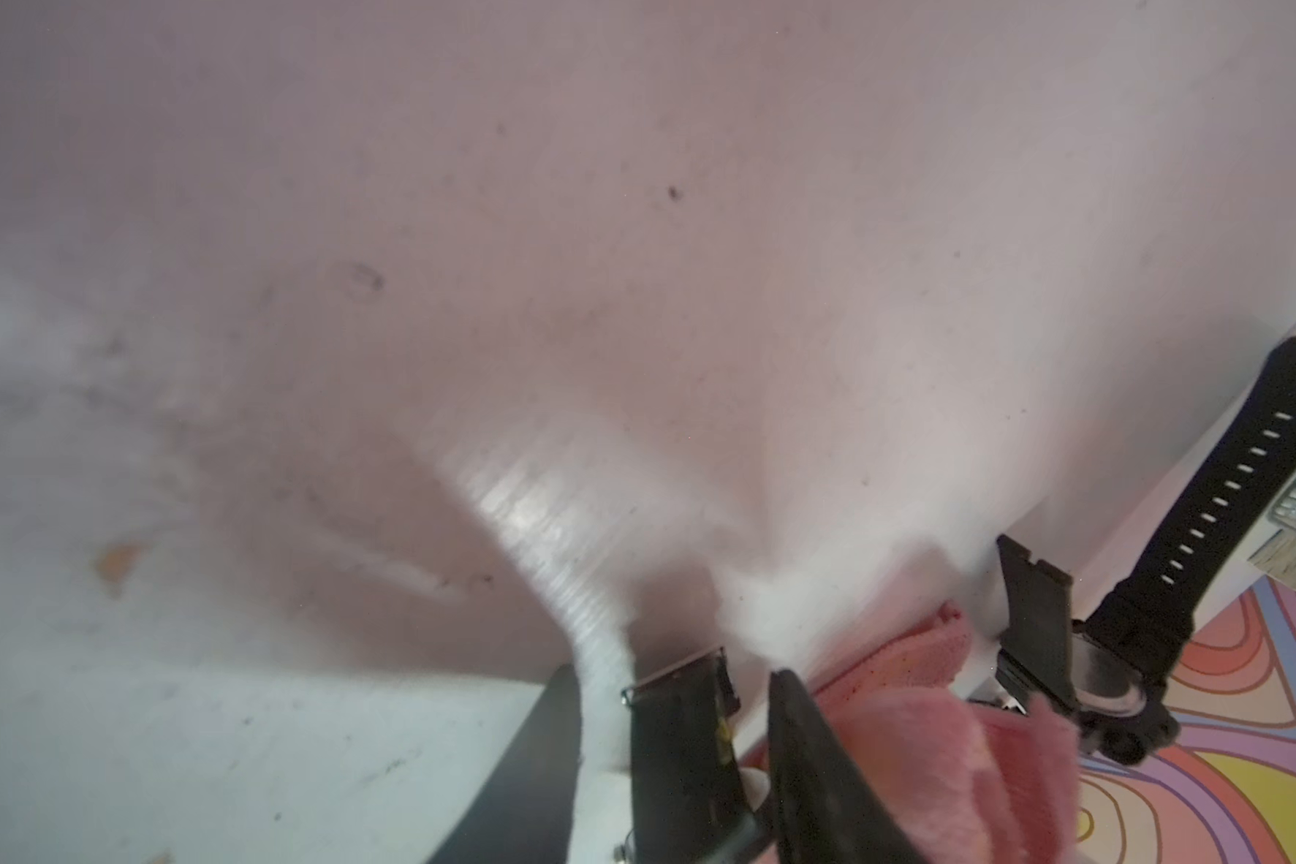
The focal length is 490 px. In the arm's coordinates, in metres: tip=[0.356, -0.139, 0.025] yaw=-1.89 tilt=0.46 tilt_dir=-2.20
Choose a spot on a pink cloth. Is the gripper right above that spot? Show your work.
Pink cloth: pixel (971, 770)
Spot straight below the gripper: (646, 641)
Error right in the image ~ 0.071 m
Error up in the image ~ -0.044 m
Image right, in the arm's axes = (cos(yaw), sin(yaw)) = (cos(-1.89), sin(-1.89)) = (-0.314, -0.949)
Image up, in the arm's axes = (-sin(yaw), cos(yaw)) = (0.949, -0.314)
Move = error right * image right + error up * image up = 0.071 * (-0.314, -0.949) + (-0.044) * (0.949, -0.314) = (-0.064, -0.054) m
Target = tip + move = (0.356, -0.139) + (-0.064, -0.054) = (0.292, -0.193) m
Length of the move = sqrt((-0.064)**2 + (-0.054)**2) = 0.084 m
Lined up (within 0.02 m)? 0.084 >= 0.02, so no
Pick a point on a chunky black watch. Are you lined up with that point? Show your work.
Chunky black watch: pixel (1099, 664)
Spot straight below the gripper: (646, 641)
Error right in the image ~ 0.180 m
Error up in the image ~ -0.093 m
Image right, in the arm's axes = (cos(yaw), sin(yaw)) = (cos(-1.89), sin(-1.89)) = (-0.314, -0.949)
Image up, in the arm's axes = (-sin(yaw), cos(yaw)) = (0.949, -0.314)
Move = error right * image right + error up * image up = 0.180 * (-0.314, -0.949) + (-0.093) * (0.949, -0.314) = (-0.145, -0.142) m
Target = tip + move = (0.356, -0.139) + (-0.145, -0.142) = (0.211, -0.281) m
Length of the move = sqrt((-0.145)**2 + (-0.142)**2) = 0.203 m
Lined up (within 0.02 m)? 0.203 >= 0.02, so no
